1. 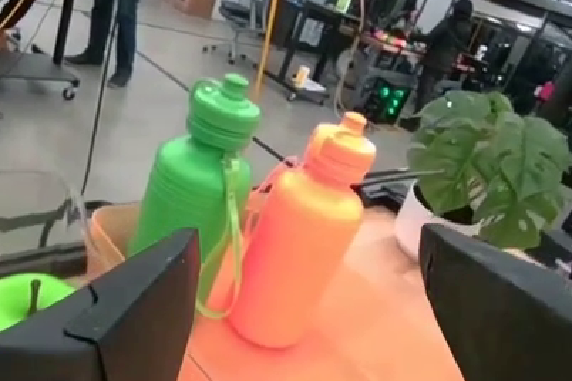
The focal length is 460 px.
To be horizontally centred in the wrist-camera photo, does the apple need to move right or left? right
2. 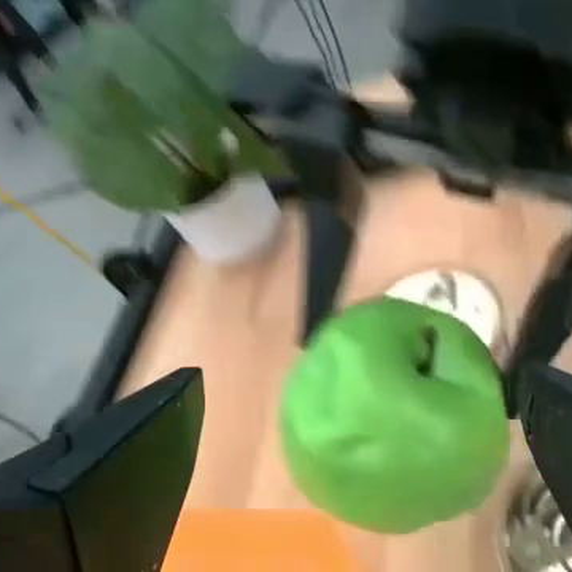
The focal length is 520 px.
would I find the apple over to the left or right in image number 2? right
